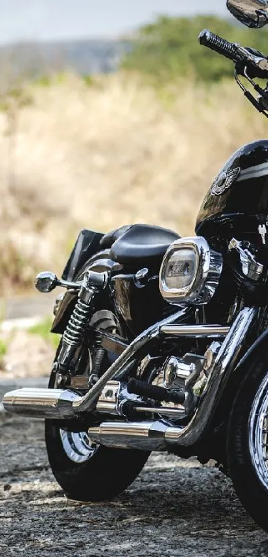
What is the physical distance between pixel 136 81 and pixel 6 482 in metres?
51.4

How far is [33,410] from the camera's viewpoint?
31.0 feet

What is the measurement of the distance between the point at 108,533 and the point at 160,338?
2.65 ft

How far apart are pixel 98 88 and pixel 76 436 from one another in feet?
168

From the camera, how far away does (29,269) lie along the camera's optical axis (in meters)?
29.8

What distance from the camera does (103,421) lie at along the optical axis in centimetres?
916

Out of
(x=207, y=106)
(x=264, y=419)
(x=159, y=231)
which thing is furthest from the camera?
(x=207, y=106)

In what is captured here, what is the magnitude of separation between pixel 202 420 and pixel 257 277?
571 mm

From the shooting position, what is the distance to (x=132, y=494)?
32.6 ft

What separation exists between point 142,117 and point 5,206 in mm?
19357

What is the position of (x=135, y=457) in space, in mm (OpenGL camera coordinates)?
(6, -811, -9424)

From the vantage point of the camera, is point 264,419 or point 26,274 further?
point 26,274

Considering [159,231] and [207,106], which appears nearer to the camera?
[159,231]

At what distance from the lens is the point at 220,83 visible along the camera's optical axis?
228 feet

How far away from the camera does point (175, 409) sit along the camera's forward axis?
808cm

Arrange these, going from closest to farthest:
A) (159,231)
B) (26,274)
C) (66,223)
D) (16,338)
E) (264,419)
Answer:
1. (264,419)
2. (159,231)
3. (16,338)
4. (26,274)
5. (66,223)

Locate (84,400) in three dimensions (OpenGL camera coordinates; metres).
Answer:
(-0.21, -0.53, -8.95)

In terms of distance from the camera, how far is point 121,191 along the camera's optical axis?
48902 mm

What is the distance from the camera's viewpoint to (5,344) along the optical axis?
18.1m

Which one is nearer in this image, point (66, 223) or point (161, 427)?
point (161, 427)

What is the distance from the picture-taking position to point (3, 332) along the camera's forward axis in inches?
771

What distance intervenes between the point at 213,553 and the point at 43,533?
118 centimetres

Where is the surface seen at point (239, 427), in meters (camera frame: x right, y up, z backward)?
(0.36, -0.51, -7.16)
